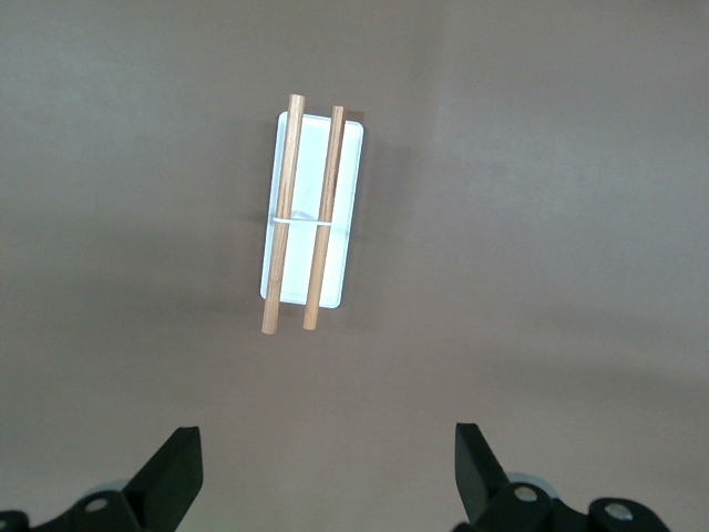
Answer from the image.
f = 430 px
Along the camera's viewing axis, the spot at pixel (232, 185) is 55cm out.
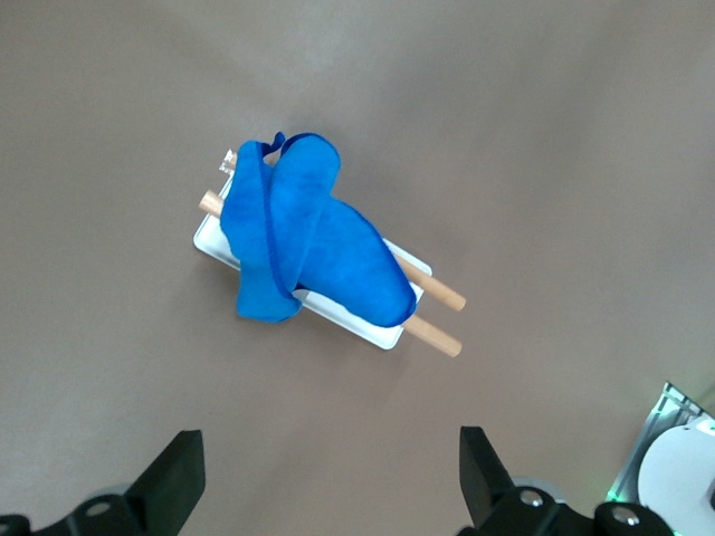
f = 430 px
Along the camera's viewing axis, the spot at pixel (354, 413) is 48cm out.
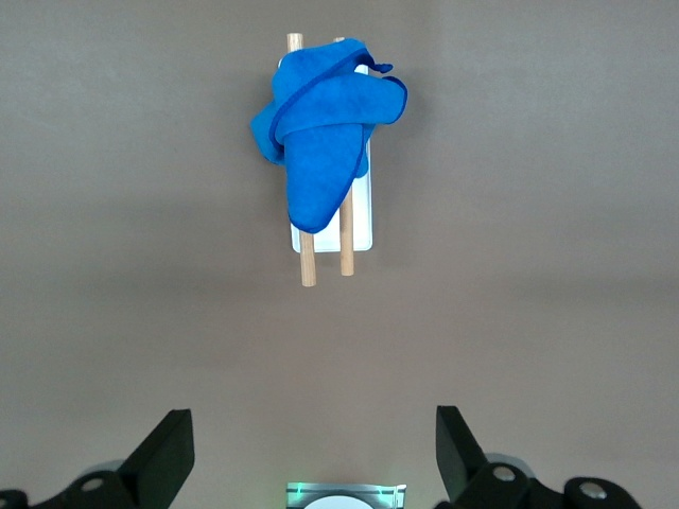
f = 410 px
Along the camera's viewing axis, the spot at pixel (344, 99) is 38cm out.
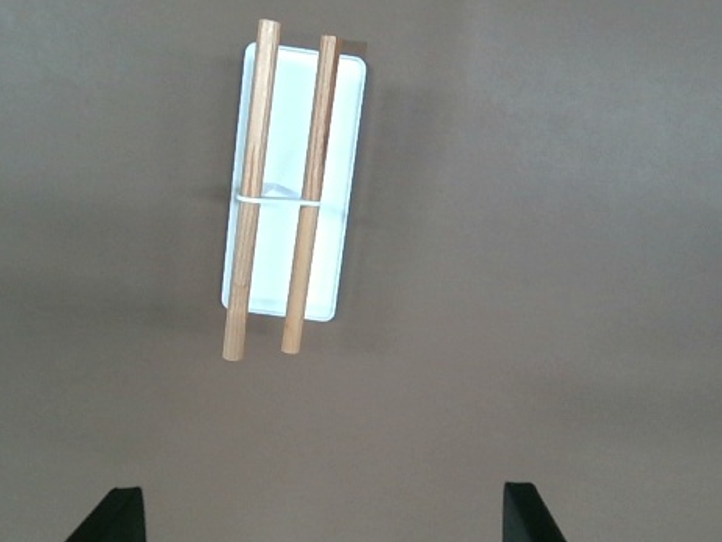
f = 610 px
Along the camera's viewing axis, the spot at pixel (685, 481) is 63cm out.
